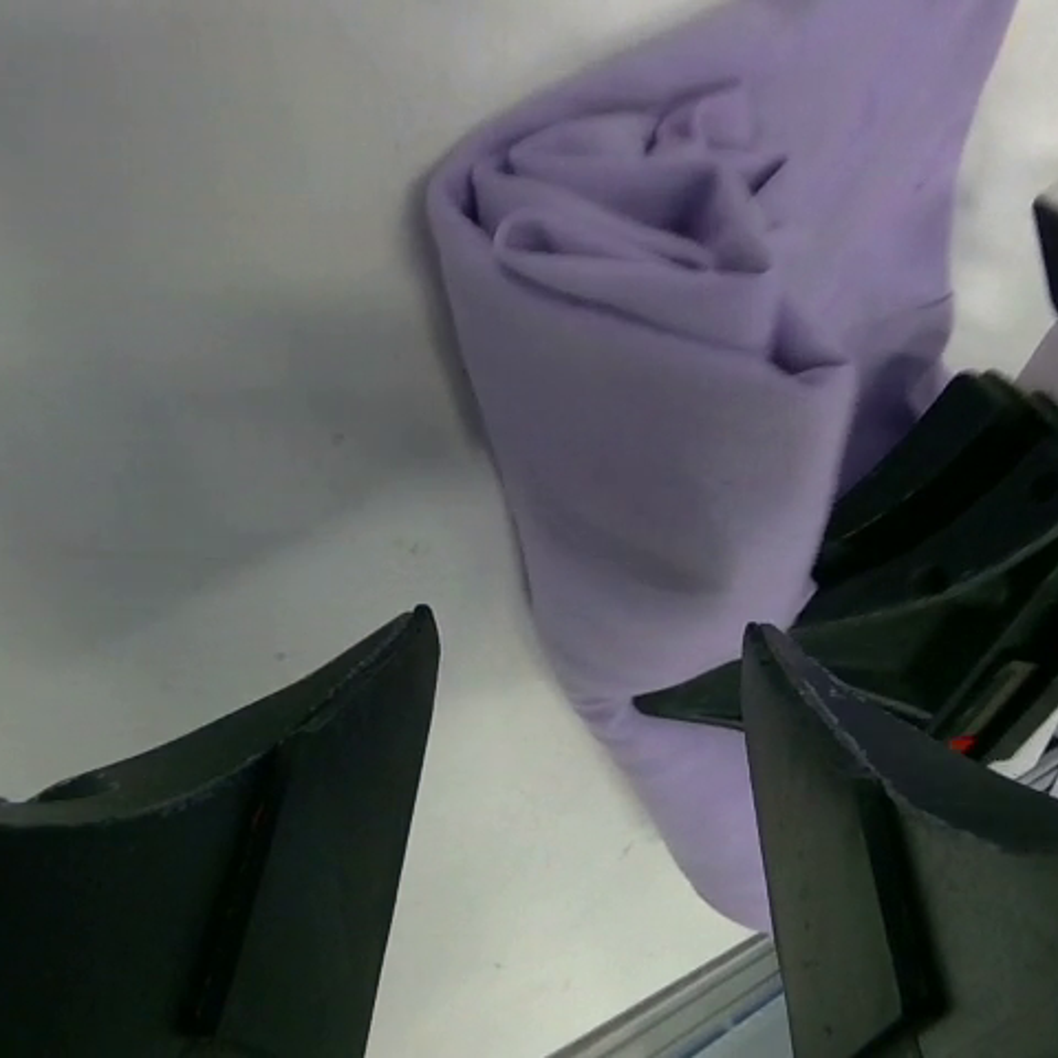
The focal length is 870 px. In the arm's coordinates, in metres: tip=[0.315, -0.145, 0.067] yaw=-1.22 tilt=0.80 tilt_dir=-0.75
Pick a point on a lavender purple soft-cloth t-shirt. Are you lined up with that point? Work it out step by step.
Lavender purple soft-cloth t-shirt: pixel (613, 203)
Where the gripper would land if it went straight down: (417, 511)
Offset right in the image ≈ 0.043 m
Offset up in the image ≈ 0.061 m
Image right, in the arm's axes = (cos(yaw), sin(yaw)) = (cos(-1.22), sin(-1.22)) = (0.344, -0.939)
Image up, in the arm's axes = (-sin(yaw), cos(yaw)) = (0.939, 0.344)
Move = offset right × image right + offset up × image up = 0.043 × (0.344, -0.939) + 0.061 × (0.939, 0.344) = (0.072, -0.019) m
New position = tip + move = (0.315, -0.145) + (0.072, -0.019) = (0.387, -0.164) m
Length of the move = √(0.072² + (-0.019)²) = 0.074 m
Lined up (within 0.02 m)? 0.074 ≥ 0.02, so no
